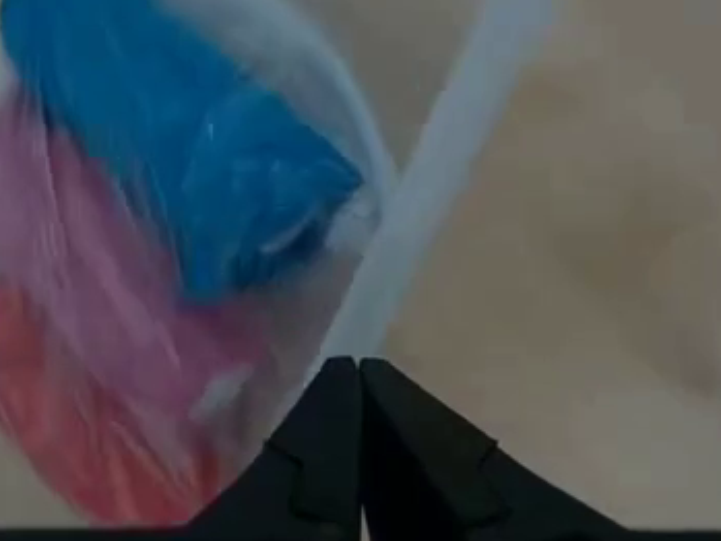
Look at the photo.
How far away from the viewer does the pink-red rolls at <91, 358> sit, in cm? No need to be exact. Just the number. 22
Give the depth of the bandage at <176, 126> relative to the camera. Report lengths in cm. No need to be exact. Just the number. 19
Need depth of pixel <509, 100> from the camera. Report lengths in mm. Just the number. 168
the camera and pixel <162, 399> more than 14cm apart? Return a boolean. true
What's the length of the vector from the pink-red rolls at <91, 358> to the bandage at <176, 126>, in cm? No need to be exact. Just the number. 9
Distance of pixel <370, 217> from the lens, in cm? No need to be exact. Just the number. 18
